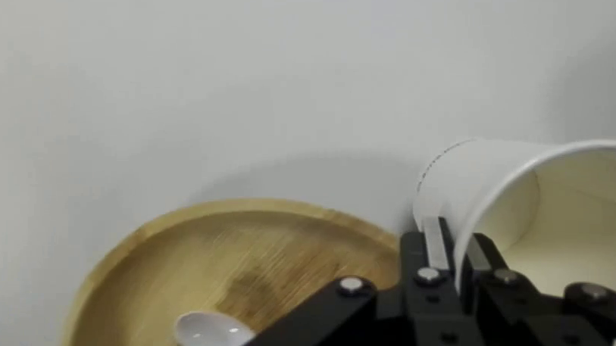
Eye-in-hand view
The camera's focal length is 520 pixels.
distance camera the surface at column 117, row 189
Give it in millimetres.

292 millimetres from the camera.

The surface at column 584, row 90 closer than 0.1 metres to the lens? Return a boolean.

false

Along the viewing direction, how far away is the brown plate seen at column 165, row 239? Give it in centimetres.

It's 28.4 centimetres away.

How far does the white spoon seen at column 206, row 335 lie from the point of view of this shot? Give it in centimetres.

Roughly 29.1 centimetres.

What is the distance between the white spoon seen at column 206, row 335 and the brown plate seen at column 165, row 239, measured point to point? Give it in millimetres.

Just about 59 millimetres.

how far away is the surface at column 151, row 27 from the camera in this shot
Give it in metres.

Estimated at 0.265 metres.

